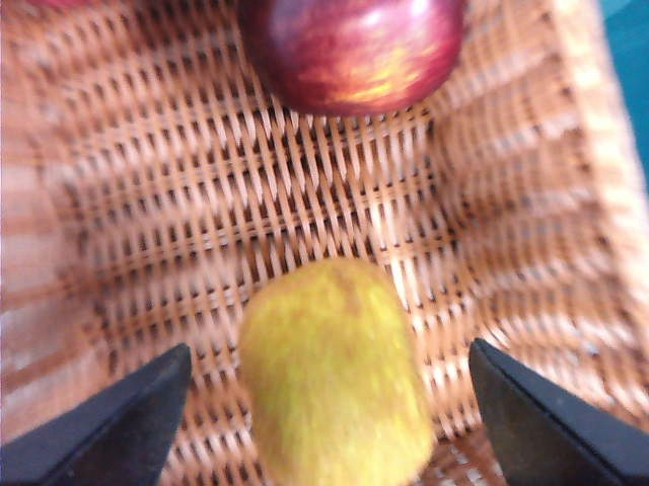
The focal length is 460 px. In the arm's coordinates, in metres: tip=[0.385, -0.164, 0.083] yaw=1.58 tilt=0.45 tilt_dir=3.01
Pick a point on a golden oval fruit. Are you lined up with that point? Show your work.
Golden oval fruit: at (335, 376)
Spot straight below the gripper: (335, 354)
Error right in the picture ≈ 0.000 m
Error up in the picture ≈ -0.005 m
Picture right, in the arm's axes = (cos(yaw), sin(yaw)) = (cos(1.58), sin(1.58)) = (-0.009, 1.000)
Picture up, in the arm's axes = (-sin(yaw), cos(yaw)) = (-1.000, -0.009)
Move = error right · picture right + error up · picture up = 0.000 · (-0.009, 1.000) + (-0.005) · (-1.000, -0.009) = (0.005, 0.000) m
New position = tip + move = (0.385, -0.164) + (0.005, 0.000) = (0.390, -0.164) m
Length of the move = √(0.005² + 0.000²) = 0.005 m
Lined up (within 0.02 m)? 0.005 < 0.02, so yes
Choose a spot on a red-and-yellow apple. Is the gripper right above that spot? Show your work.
Red-and-yellow apple: at (350, 46)
Spot straight below the gripper: (335, 354)
Error right in the picture ≈ 0.004 m
Error up in the picture ≈ 0.080 m
Picture right, in the arm's axes = (cos(yaw), sin(yaw)) = (cos(1.58), sin(1.58)) = (-0.009, 1.000)
Picture up, in the arm's axes = (-sin(yaw), cos(yaw)) = (-1.000, -0.009)
Move = error right · picture right + error up · picture up = 0.004 · (-0.009, 1.000) + 0.080 · (-1.000, -0.009) = (-0.080, 0.003) m
New position = tip + move = (0.385, -0.164) + (-0.080, 0.003) = (0.305, -0.161) m
Length of the move = √((-0.080)² + 0.003²) = 0.080 m
Lined up (within 0.02 m)? 0.080 ≥ 0.02, so no
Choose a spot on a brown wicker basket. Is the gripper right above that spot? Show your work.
Brown wicker basket: at (153, 182)
Spot straight below the gripper: (335, 354)
Error right in the picture ≈ -0.062 m
Error up in the picture ≈ 0.055 m
Picture right, in the arm's axes = (cos(yaw), sin(yaw)) = (cos(1.58), sin(1.58)) = (-0.009, 1.000)
Picture up, in the arm's axes = (-sin(yaw), cos(yaw)) = (-1.000, -0.009)
Move = error right · picture right + error up · picture up = -0.062 · (-0.009, 1.000) + 0.055 · (-1.000, -0.009) = (-0.054, -0.062) m
New position = tip + move = (0.385, -0.164) + (-0.054, -0.062) = (0.331, -0.226) m
Length of the move = √((-0.054)² + (-0.062)²) = 0.082 m
Lined up (within 0.02 m)? 0.082 ≥ 0.02, so no
